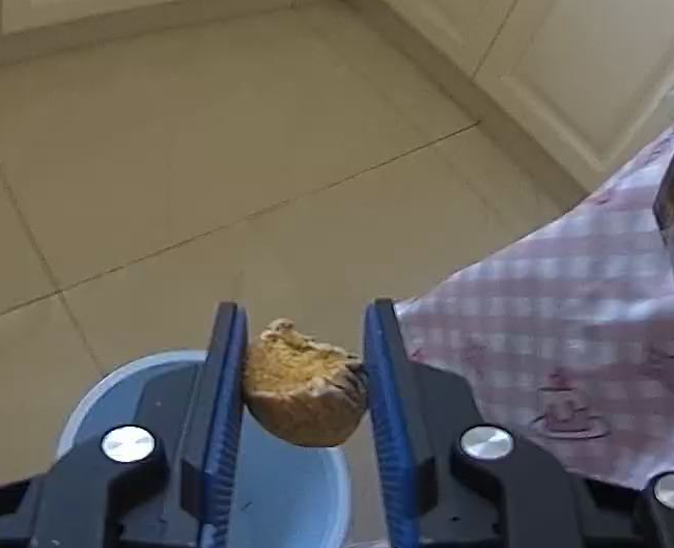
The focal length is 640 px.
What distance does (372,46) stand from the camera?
4.692ft

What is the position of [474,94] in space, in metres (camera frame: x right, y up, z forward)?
(0.307, 0.387, 1.350)

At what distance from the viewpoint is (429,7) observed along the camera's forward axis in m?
1.34

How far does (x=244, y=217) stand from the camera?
102.7 cm

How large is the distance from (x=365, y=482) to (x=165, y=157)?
0.61m

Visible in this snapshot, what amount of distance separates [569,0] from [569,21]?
41 mm

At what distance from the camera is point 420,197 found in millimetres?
1191

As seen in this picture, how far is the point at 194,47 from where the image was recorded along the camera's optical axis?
1218mm

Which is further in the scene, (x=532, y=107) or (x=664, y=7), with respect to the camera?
(x=532, y=107)

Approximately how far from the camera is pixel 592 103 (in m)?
1.15

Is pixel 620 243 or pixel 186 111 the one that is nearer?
pixel 620 243

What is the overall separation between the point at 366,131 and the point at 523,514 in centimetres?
121.8

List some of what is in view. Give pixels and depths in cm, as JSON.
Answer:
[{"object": "brown crusty food scrap", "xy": [304, 382], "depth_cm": 11.9}]

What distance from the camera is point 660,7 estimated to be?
3.147 ft

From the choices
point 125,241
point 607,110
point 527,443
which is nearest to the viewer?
point 527,443

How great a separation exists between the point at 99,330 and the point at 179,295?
0.13 meters

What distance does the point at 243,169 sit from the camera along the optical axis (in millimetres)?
1081

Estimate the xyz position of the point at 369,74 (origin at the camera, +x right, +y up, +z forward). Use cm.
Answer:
(7.5, 44.0, 136.6)
